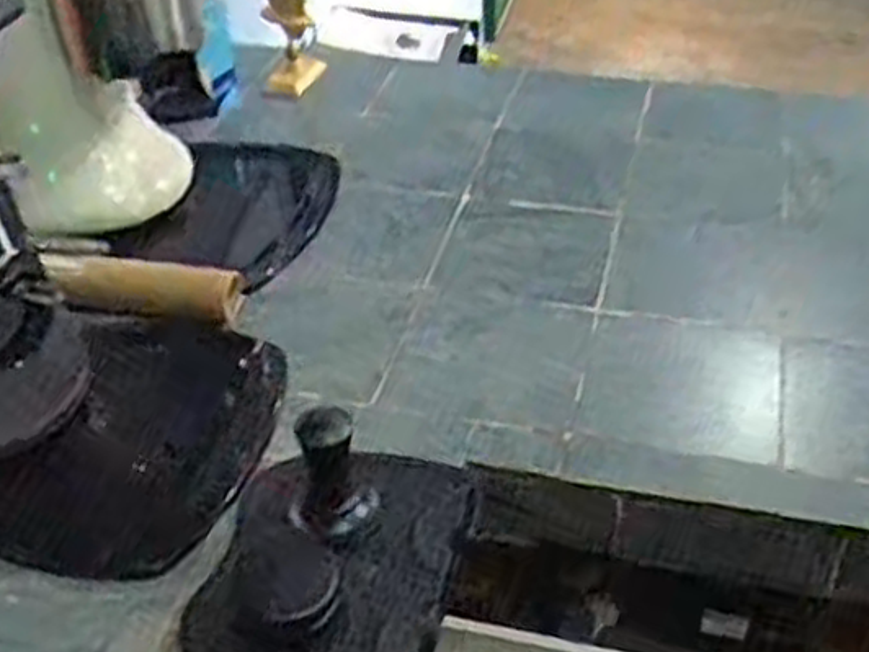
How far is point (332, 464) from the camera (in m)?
0.680
